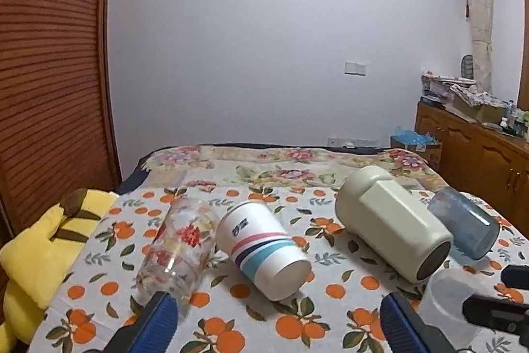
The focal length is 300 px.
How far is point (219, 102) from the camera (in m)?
2.03
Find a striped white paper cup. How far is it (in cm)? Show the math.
Location: (261, 247)
Endpoints: (227, 211), (299, 288)
Apparent size = sqrt((299 - 227)^2 + (288 - 211)^2) = 105 px
True size: about 10.1 cm
Distance = focal length * true size / apparent size = 300 * 10.1 / 105 = 28.9 cm
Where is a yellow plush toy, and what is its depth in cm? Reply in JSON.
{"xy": [34, 252], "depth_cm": 38.2}
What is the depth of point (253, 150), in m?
1.43
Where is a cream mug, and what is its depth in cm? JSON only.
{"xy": [394, 220], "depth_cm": 29.5}
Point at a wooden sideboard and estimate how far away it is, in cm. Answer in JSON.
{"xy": [501, 164], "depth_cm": 131.4}
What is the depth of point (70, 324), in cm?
21.6
